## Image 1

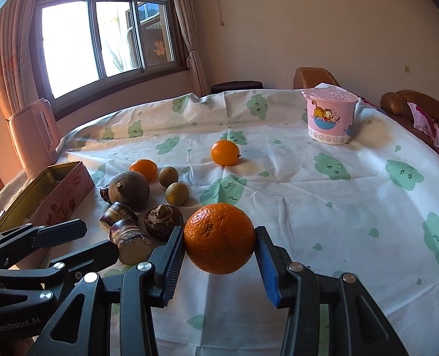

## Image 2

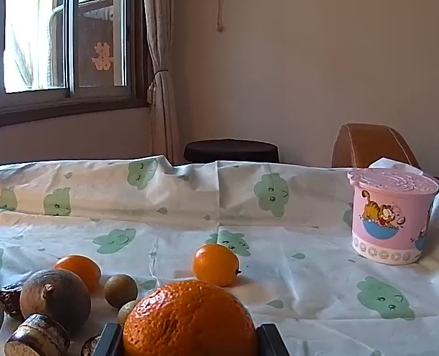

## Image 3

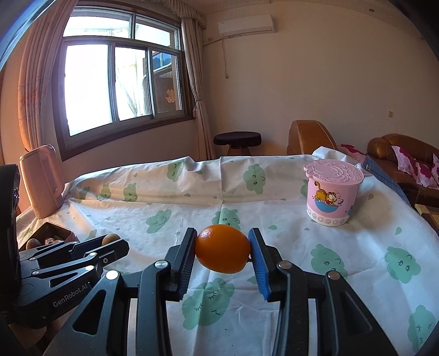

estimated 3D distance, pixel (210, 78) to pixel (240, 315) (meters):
2.72
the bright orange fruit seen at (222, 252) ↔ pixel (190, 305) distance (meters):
0.10
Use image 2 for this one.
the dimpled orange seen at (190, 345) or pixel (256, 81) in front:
dimpled orange seen at (190, 345)
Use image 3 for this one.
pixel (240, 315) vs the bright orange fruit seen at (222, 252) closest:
bright orange fruit seen at (222, 252)
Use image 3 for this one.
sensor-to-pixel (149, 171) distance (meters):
0.38
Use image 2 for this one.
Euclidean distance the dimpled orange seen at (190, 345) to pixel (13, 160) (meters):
1.62
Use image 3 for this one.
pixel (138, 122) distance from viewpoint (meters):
1.49
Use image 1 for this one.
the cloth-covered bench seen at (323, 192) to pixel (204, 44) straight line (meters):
2.65
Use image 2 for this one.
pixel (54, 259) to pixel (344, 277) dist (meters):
0.28
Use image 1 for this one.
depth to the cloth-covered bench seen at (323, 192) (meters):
0.19
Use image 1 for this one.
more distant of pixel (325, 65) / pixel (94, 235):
pixel (325, 65)
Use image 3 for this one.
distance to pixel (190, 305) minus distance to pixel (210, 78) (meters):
-2.02
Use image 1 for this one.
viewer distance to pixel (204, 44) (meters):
2.06
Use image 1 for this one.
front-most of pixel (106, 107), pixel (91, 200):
pixel (91, 200)
